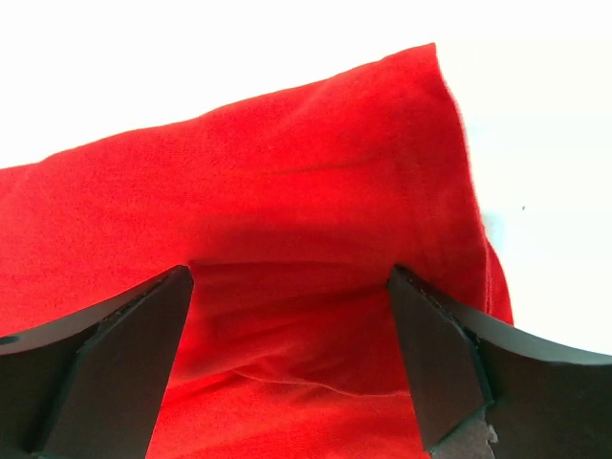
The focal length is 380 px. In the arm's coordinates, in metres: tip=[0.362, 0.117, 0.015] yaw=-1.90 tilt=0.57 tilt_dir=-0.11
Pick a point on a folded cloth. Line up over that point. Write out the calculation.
Folded cloth: pixel (287, 239)
Where the gripper would land: (290, 276)
Error right in the image ≈ -0.001 m
Error up in the image ≈ 0.016 m
Image right, in the arm's axes = (cos(yaw), sin(yaw)) = (cos(-1.90), sin(-1.90)) = (-0.323, -0.946)
Image up, in the arm's axes = (-sin(yaw), cos(yaw)) = (0.946, -0.323)
Move = error right · image right + error up · image up = -0.001 · (-0.323, -0.946) + 0.016 · (0.946, -0.323) = (0.015, -0.004) m
New position = tip + move = (0.362, 0.117) + (0.015, -0.004) = (0.377, 0.113) m
Distance to move = √(0.015² + (-0.004)²) = 0.016 m
Lined up already (within 0.02 m)? 0.016 < 0.02, so yes
